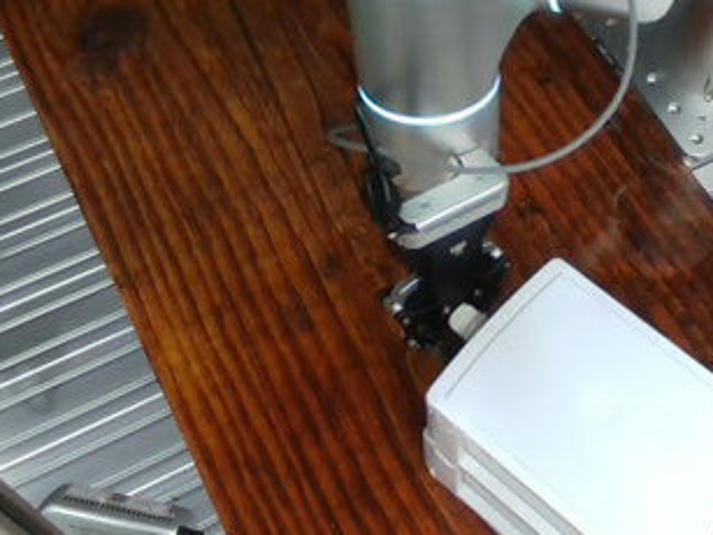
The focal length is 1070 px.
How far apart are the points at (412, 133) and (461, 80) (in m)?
0.06
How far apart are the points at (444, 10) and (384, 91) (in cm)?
8.2
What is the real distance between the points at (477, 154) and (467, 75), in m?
0.07
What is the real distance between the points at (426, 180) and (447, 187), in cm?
1.7
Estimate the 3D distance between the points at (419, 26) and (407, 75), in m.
0.04
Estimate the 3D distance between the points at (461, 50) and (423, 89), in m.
0.04
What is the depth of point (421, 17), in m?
0.66
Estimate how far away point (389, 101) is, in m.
0.72
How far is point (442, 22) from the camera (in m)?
0.66
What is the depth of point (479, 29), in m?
0.69
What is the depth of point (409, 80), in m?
0.70
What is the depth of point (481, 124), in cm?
74.7
